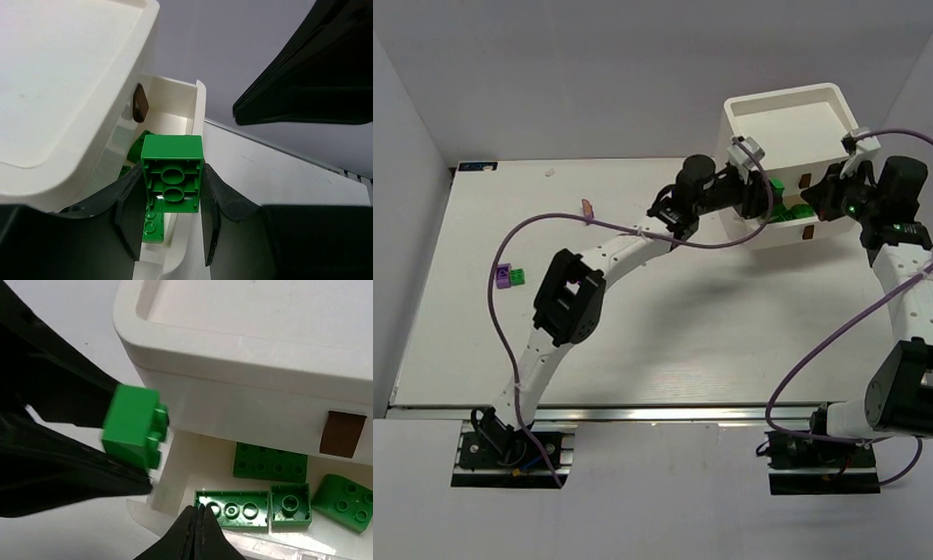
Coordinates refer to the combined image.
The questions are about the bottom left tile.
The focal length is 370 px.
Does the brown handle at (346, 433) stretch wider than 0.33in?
Yes.
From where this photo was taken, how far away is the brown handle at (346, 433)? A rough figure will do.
About 8in.
